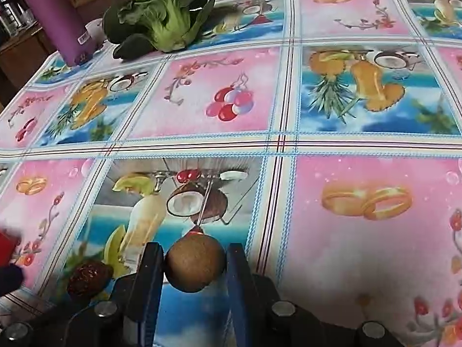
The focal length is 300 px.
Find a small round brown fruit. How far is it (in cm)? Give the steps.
Pixel: (196, 264)
Endpoints: (168, 280), (219, 243)
Apparent size = sqrt((219 - 168)^2 + (280 - 243)^2) = 63 px
Real size ≈ 2.5 cm
Depth = focal length * real size / apparent size = 300 * 2.5 / 63 = 11.9 cm
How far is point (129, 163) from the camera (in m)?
0.232
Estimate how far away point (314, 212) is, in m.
0.153
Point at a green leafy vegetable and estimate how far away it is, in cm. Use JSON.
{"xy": [166, 14], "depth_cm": 30.3}
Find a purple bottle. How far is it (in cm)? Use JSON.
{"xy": [52, 10], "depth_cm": 38.0}
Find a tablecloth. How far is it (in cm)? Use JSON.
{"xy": [345, 137], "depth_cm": 17.6}
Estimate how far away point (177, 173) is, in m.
0.206
